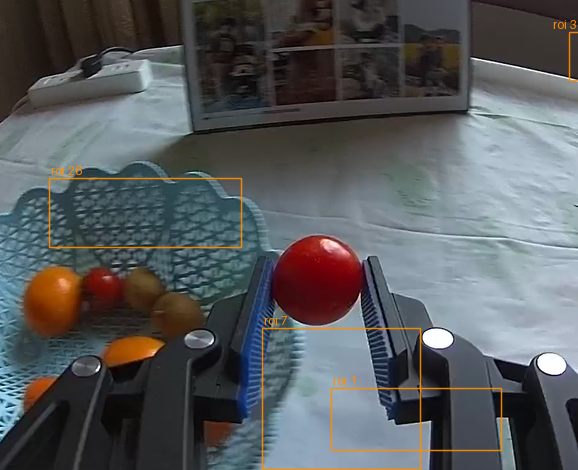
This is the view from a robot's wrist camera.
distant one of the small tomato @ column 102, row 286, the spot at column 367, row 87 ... The spot at column 367, row 87
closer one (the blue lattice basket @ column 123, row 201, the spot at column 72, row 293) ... The spot at column 72, row 293
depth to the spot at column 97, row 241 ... 0.23 meters
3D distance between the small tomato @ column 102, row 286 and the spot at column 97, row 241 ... 0.04 meters
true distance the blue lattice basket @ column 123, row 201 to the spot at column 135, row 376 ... 0.17 meters
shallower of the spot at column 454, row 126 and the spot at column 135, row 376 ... The spot at column 135, row 376
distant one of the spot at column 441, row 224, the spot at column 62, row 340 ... The spot at column 441, row 224
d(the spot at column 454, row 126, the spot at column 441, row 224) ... 0.14 meters
